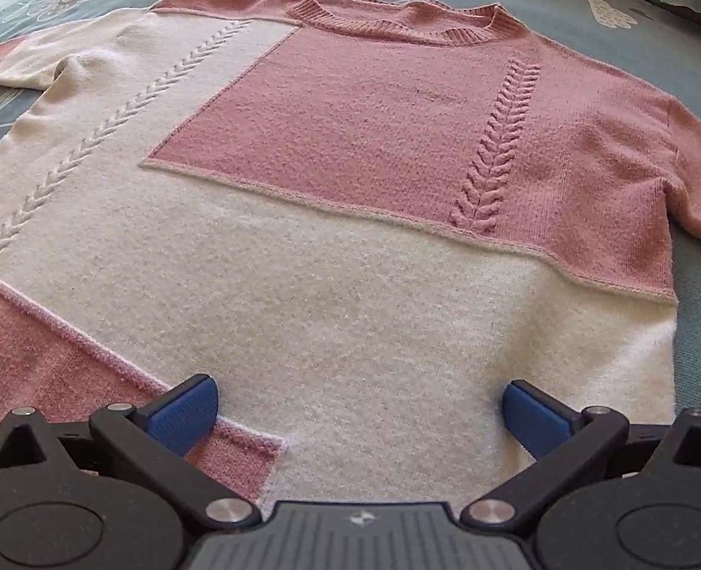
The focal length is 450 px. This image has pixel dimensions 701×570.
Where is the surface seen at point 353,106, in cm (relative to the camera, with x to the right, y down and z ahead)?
(0.1, -10.4, 24.6)

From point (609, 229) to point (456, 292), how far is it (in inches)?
3.61

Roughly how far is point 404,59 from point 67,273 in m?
0.252

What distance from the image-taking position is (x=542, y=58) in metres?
0.297

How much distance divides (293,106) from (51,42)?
340 millimetres

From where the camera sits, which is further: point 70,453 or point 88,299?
point 88,299

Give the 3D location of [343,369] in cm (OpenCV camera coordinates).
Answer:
(-0.3, 2.9, 15.4)

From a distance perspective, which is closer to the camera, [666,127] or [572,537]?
[572,537]

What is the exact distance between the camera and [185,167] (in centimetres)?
21.5

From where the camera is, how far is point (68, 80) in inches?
10.57

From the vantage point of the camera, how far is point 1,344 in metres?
0.152

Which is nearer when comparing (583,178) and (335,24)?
(583,178)

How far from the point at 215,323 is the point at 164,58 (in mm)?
257

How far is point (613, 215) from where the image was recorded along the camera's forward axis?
195 mm

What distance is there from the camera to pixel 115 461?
0.073 meters

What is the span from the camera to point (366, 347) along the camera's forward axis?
15.8 centimetres

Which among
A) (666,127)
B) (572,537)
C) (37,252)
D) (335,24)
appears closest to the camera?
(572,537)

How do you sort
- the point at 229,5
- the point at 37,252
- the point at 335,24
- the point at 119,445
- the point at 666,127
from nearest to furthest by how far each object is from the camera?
the point at 119,445
the point at 37,252
the point at 666,127
the point at 335,24
the point at 229,5

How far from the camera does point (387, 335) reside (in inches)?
6.32

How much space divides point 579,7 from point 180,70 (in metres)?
0.461

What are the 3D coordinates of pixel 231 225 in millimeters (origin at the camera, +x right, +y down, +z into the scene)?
(-53, -26, 191)

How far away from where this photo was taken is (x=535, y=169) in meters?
0.210

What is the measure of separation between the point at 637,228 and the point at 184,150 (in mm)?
237
